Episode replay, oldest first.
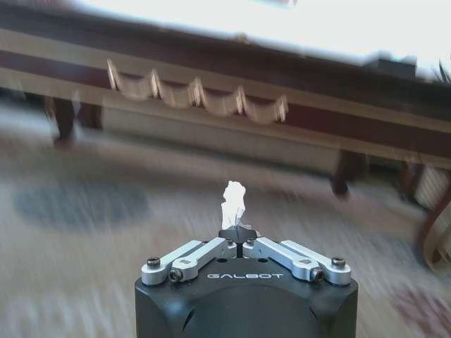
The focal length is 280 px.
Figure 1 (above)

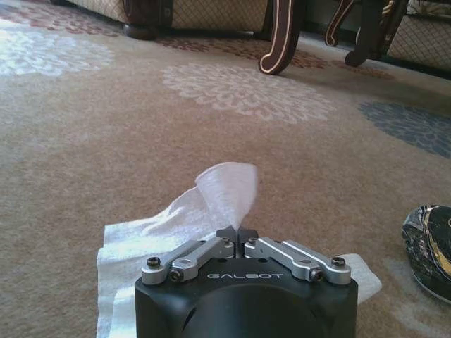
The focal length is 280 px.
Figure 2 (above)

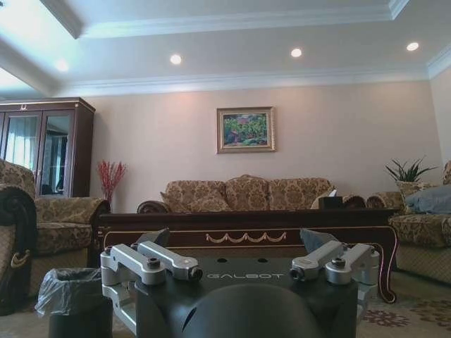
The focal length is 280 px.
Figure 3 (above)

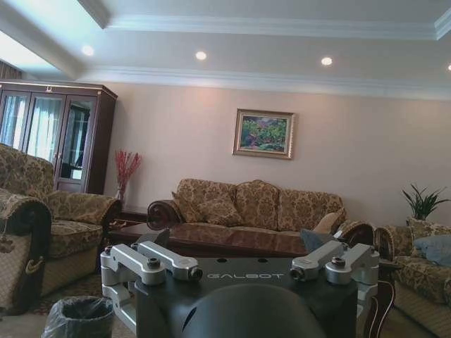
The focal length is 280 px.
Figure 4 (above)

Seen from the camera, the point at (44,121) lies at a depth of 375.5 cm.
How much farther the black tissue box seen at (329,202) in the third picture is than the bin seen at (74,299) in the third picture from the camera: 80.4 cm.
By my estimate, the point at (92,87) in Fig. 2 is 54.5 cm from the camera.
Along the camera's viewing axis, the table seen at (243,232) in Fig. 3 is 157.6 cm out.
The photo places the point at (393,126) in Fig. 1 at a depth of 72.4 cm.
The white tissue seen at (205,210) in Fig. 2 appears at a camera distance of 25.7 cm.
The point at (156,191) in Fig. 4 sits 387.2 cm from the camera.
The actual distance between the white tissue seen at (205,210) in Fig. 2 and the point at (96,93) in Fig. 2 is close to 39.4 cm.
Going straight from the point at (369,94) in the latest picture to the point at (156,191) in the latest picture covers 320.1 cm.
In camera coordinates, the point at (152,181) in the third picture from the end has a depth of 32.4 cm.
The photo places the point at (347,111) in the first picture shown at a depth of 71.4 cm.
